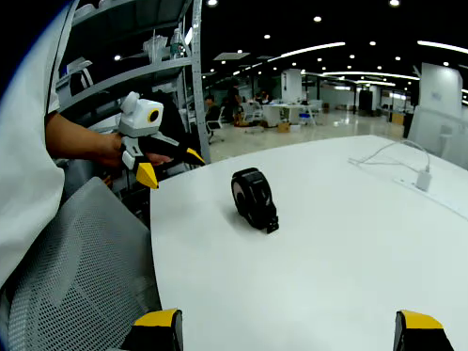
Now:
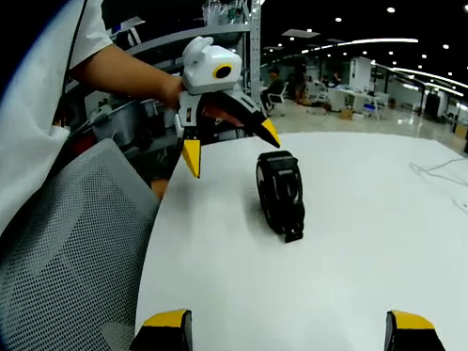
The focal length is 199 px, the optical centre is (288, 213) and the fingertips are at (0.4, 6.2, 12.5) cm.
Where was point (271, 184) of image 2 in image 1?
[248, 193]
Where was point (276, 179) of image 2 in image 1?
[252, 188]
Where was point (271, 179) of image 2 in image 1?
[248, 189]
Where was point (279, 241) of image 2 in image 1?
[262, 234]
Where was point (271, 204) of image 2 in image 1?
[250, 208]
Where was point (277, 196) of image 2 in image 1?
[255, 200]
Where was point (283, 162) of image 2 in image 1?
[254, 175]
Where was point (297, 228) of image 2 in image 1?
[273, 221]
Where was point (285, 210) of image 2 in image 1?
[261, 210]
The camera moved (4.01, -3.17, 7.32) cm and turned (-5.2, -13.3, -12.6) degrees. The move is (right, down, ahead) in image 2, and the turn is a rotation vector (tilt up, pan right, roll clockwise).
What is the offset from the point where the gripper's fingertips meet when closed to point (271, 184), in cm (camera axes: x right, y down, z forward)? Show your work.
Match in image 1: (248, 193)
Lens distortion: small
Corrected for the turn = (248, 193) rotated by (5.2, 13.3, 12.6) degrees = (301, 172)
Shift in x = 301 - 271 = 30 px
Pixels from centre = 301 - 288 = 13 px
Depth = (focal length * move right - pixels from centre * move ahead) / shift = (199 * 4.01 - 13 * 7.32) / 30 = (797.99 - 95.16) / 30 = 702.83 / 30 = 23.4 cm
Right of the camera = (x - centre x) * depth / focal length = (271 - 288) * 23.4 / 199 = -2.0 cm
Down from the camera = (y - centre y) * depth / focal length = (184 - 213) * 23.4 / 199 = -3.4 cm
From the fingertips = (right, down, depth) - fingertips = (-2.0, -3.4, 23.4) - (0.4, 6.2, 12.5) = (-2.4, -9.6, 10.9) cm
Would the fingertips close on that exact spot? no
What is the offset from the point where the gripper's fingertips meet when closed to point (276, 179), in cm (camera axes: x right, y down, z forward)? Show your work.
Match in image 1: (252, 188)
Lens distortion: small
Corrected for the turn = (252, 188) rotated by (5.2, 13.3, 12.6) degrees = (306, 168)
Shift in x = 306 - 276 = 30 px
Pixels from centre = 306 - 288 = 18 px
Depth = (focal length * move right - pixels from centre * move ahead) / shift = (199 * 4.01 - 18 * 7.32) / 30 = (797.99 - 131.76) / 30 = 666.23 / 30 = 22.2 cm
Right of the camera = (x - centre x) * depth / focal length = (276 - 288) * 22.2 / 199 = -1.3 cm
Down from the camera = (y - centre y) * depth / focal length = (179 - 213) * 22.2 / 199 = -3.8 cm
From the fingertips = (right, down, depth) - fingertips = (-1.3, -3.8, 22.2) - (0.4, 6.2, 12.5) = (-1.7, -10.0, 9.7) cm
Would the fingertips close on that exact spot? no
